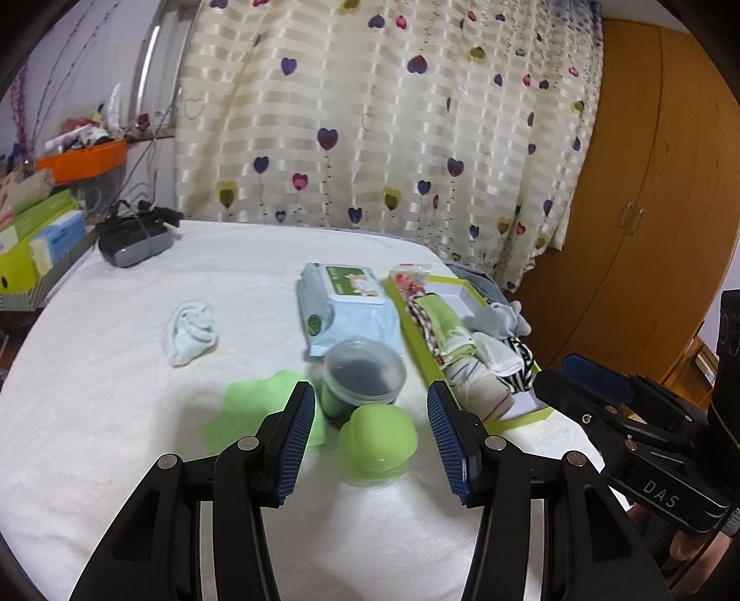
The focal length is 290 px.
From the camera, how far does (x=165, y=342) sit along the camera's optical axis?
221 mm

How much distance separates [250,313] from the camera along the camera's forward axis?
33.9 cm

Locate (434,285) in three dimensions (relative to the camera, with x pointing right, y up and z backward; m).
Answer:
(0.111, 0.048, -0.481)

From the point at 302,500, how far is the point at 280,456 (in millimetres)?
151

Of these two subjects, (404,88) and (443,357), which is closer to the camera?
(443,357)

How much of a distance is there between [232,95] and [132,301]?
52.6cm

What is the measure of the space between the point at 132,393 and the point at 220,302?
172mm

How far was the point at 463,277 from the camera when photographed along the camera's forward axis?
849 millimetres

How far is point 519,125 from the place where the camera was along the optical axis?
70.6 cm

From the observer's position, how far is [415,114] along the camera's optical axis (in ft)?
2.112

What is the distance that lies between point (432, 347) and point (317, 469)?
0.576ft

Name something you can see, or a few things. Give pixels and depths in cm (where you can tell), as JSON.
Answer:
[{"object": "green cloth", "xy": [259, 412]}, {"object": "clear tub", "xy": [366, 375]}, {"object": "green-rimmed box", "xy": [521, 419], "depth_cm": 26.2}, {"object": "table", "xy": [116, 439]}, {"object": "green lid", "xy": [377, 446], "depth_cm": 17.6}, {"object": "pale blue sock", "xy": [192, 332], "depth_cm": 23.3}]

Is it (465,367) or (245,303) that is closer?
(465,367)

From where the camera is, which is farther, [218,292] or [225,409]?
[218,292]

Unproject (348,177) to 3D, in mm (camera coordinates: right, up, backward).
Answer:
(-56, 364, -701)

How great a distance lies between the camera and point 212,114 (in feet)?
1.477

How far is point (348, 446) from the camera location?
0.594ft

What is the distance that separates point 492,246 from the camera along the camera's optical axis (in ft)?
3.338
